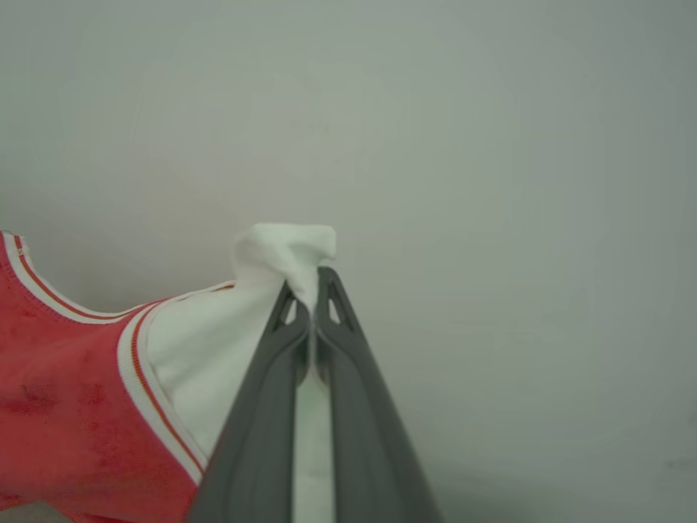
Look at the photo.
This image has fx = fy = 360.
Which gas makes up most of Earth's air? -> Nitrogen
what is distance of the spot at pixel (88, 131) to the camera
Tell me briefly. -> 261 millimeters or so.
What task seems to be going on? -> The gripper seems to be lifting or moving a piece of red and white fabric, perhaps a garment.
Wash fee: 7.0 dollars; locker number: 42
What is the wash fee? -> The wash fee is 7.0 dollars.
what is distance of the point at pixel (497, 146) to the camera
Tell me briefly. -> 259 millimeters.
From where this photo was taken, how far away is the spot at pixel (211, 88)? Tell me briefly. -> I'd say 243 millimeters.
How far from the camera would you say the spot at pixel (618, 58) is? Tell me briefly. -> Estimated at 229 millimeters.
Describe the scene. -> A dark grey two-fingered gripper points into the view from the bottom, with white fabric pinched at its tips. The fabric is part of a red and white item with striped trim that stretches off to the left. Behind it is a plain, pale grey-green surface.
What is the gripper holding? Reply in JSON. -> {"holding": "white part of a red and white cloth item"}
